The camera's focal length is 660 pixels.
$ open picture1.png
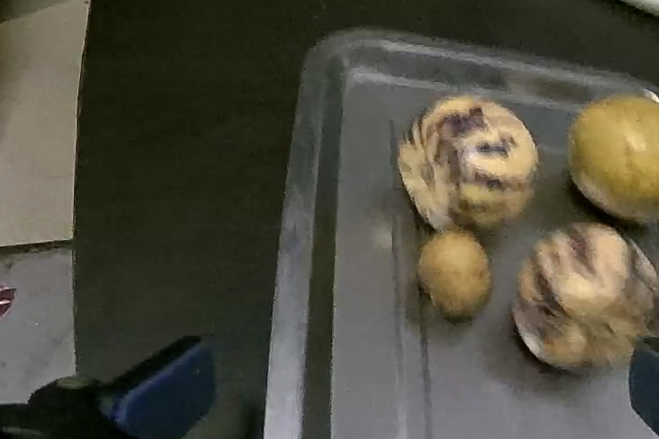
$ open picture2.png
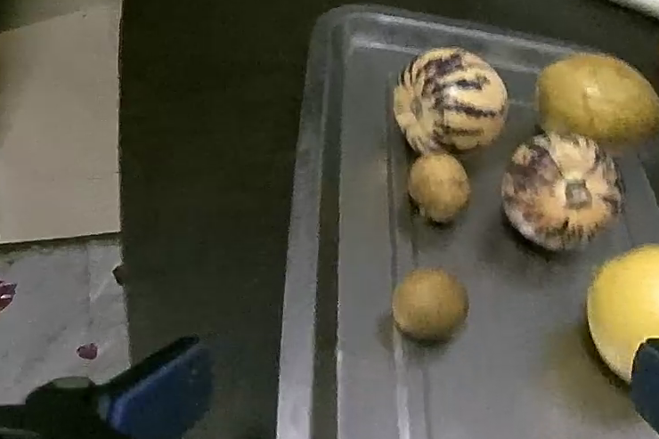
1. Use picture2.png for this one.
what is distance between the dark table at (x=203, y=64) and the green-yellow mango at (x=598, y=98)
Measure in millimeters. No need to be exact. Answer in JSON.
{"value_mm": 202}
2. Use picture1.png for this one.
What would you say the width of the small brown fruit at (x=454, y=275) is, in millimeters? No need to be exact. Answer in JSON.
{"value_mm": 30}
